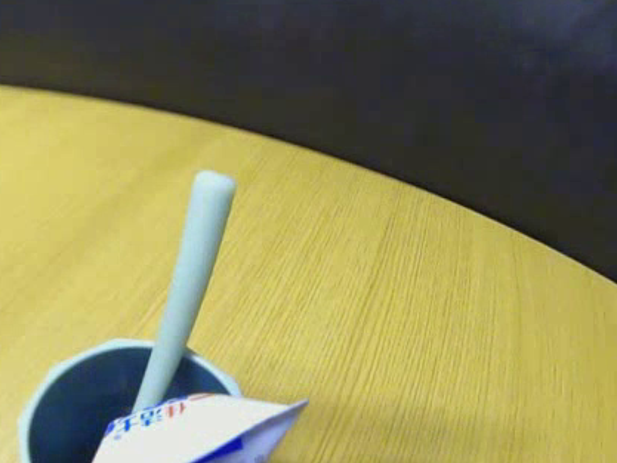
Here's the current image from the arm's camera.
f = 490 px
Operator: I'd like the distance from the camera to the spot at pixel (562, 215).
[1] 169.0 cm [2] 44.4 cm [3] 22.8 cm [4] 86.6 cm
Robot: 2
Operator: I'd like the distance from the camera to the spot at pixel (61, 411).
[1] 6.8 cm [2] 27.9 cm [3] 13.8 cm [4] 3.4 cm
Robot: 3
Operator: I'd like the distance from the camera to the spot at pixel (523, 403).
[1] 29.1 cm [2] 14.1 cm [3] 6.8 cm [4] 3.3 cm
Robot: 1
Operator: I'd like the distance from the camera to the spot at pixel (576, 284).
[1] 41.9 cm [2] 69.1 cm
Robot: 1
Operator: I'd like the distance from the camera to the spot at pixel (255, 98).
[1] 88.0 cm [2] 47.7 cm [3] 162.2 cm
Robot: 2
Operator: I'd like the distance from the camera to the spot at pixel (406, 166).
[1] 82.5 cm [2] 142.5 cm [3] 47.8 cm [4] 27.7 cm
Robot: 3
